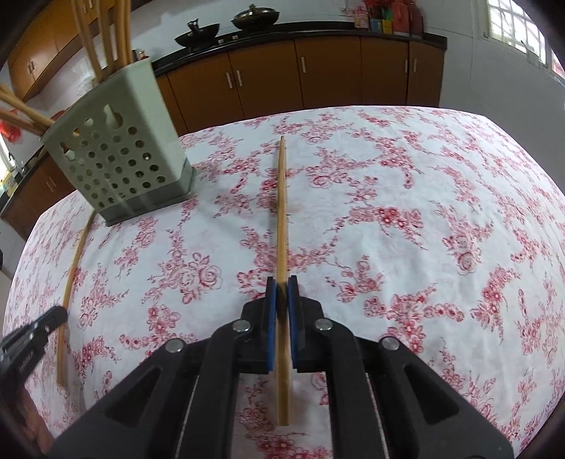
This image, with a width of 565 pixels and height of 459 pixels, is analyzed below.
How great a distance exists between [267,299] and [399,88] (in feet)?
5.274

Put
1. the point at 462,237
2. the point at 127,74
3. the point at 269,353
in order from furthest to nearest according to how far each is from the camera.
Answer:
the point at 462,237
the point at 127,74
the point at 269,353

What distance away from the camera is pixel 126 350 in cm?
10.7

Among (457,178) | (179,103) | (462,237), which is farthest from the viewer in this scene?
(179,103)

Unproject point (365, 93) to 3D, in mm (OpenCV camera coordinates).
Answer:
(538, -879, 1120)

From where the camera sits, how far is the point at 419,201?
153mm

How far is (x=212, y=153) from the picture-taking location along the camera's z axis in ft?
0.797

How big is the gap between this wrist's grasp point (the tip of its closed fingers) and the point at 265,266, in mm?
20

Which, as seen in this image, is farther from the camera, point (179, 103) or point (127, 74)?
point (179, 103)

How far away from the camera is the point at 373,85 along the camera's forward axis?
1.071 meters

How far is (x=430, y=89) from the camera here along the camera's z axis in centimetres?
105.7

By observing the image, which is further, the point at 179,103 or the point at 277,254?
the point at 179,103

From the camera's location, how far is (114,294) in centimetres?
13.6

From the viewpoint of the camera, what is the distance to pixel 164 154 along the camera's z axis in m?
0.156

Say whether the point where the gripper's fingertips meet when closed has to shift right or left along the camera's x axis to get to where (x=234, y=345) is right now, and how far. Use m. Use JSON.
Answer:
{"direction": "left", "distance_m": 0.017}

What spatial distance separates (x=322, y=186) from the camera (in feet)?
0.586

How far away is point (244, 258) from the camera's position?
143 millimetres

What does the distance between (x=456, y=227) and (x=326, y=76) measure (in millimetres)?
1279

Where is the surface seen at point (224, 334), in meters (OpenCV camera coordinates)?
(-0.020, 0.037, 0.069)

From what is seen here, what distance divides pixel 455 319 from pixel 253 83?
1305mm

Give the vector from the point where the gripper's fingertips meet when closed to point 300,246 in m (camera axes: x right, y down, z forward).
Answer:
(0.011, -0.026, 0.014)

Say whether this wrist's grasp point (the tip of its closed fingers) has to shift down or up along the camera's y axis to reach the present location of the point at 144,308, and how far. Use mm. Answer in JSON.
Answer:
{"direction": "down", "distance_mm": 20}

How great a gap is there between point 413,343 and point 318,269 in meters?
0.075

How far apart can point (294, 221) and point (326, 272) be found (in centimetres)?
4.7

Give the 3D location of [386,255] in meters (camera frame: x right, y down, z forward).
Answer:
(0.068, 0.016, 0.128)

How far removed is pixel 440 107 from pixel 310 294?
189.0 cm

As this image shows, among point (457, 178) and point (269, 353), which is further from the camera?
point (457, 178)
